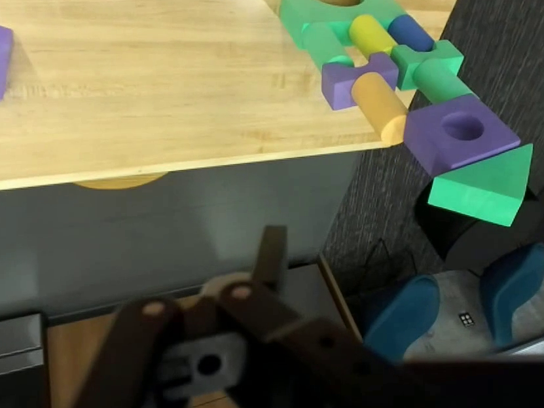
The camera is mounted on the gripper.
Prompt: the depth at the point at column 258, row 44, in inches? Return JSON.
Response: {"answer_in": 25.7}

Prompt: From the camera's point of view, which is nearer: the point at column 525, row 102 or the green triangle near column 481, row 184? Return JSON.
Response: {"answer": "green triangle near column 481, row 184"}

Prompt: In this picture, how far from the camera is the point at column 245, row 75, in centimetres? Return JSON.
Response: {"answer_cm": 68.7}

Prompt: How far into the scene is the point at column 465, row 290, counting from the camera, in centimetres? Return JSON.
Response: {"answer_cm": 382.9}

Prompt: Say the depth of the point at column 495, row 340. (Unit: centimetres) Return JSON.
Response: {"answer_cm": 351.0}

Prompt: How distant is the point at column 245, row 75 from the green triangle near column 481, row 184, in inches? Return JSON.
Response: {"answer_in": 16.2}

